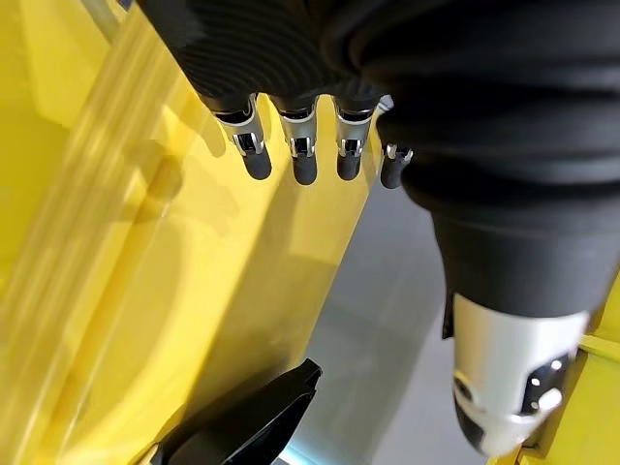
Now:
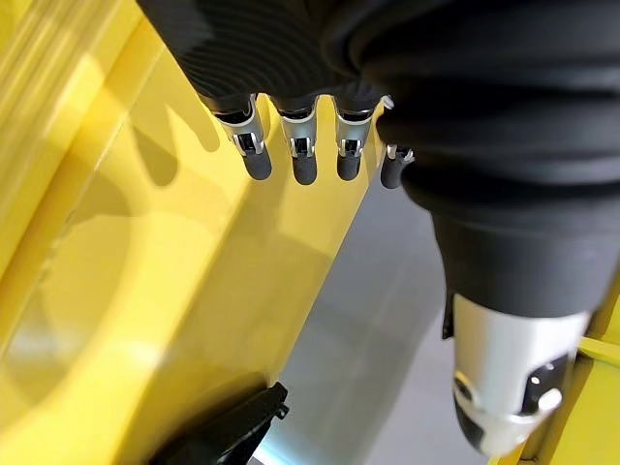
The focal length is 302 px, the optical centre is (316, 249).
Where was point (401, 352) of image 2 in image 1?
[406, 350]
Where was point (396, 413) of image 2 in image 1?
[404, 407]
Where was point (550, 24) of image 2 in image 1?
on the gripper
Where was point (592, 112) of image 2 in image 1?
on the gripper
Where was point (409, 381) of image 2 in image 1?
[415, 377]
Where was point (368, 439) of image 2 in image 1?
[379, 433]
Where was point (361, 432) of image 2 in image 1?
[372, 427]
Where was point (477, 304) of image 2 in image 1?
on the gripper
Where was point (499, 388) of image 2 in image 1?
on the gripper
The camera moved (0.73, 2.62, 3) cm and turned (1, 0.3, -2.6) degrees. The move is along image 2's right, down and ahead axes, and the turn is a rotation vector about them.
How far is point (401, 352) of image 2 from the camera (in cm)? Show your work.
In image 1: (406, 350)
Lens distortion: small
Without the rotation = (406, 350) rotated by (-1, -0.3, 2.6) degrees = (400, 360)
Shift in y = 360 - 352 = 8 px, too small to triangulate
Depth by eye: about 62.8 cm
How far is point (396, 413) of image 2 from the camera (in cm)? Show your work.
In image 1: (404, 407)
Lens distortion: small
Without the rotation = (404, 407) rotated by (-1, -0.3, 2.6) degrees = (396, 417)
Shift in y = 417 - 413 = 4 px, too small to triangulate
Depth by eye: about 62.1 cm
